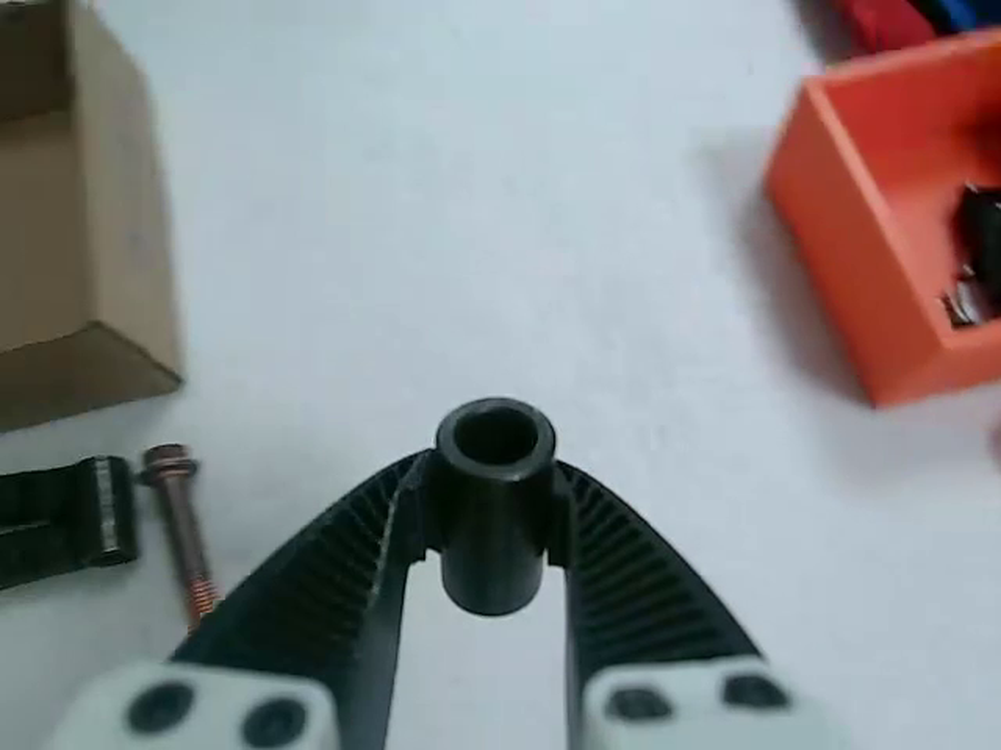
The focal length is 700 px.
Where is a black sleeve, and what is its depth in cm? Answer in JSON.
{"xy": [493, 546], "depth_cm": 12.5}
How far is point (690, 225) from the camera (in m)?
0.260
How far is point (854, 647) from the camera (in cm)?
20.8
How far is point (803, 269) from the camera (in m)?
0.251
